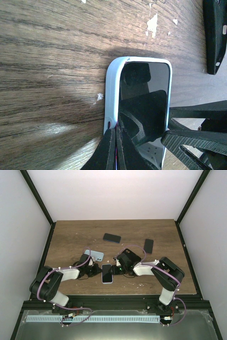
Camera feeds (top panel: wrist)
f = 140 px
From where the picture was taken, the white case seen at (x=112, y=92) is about 9.0 cm away.
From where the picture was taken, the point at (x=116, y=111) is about 9.2 cm away.
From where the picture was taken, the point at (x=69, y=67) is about 7.5 cm away.
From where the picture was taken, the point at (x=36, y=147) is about 7.1 cm away.
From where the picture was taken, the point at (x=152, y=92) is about 12.0 cm away.
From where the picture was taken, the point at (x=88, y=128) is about 9.2 cm away.
